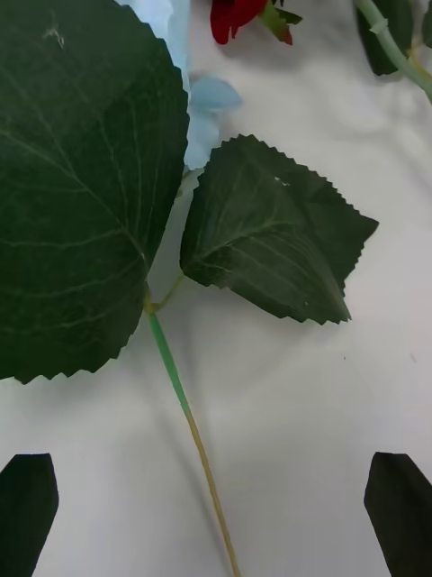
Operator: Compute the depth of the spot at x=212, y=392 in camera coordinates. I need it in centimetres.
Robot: The camera is 16.7 centimetres from the spot at x=212, y=392.
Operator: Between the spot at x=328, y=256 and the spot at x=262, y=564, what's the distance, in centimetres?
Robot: 15.5 centimetres or so.
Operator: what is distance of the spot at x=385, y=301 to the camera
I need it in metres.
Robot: Roughly 0.182 metres.
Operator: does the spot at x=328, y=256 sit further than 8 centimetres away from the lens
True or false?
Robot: True.
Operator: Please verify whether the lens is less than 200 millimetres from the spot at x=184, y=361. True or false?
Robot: True.
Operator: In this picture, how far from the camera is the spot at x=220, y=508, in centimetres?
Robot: The depth is 16.8 centimetres.
